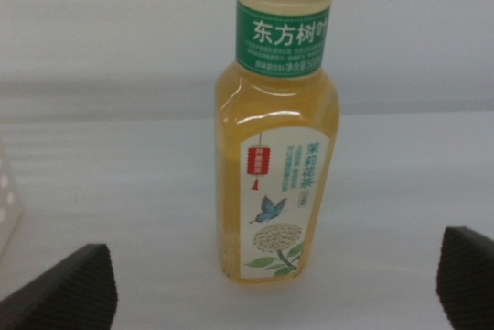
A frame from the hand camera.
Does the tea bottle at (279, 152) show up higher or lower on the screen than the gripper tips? higher
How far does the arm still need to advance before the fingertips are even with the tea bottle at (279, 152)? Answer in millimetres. 87
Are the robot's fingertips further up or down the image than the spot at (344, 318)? up
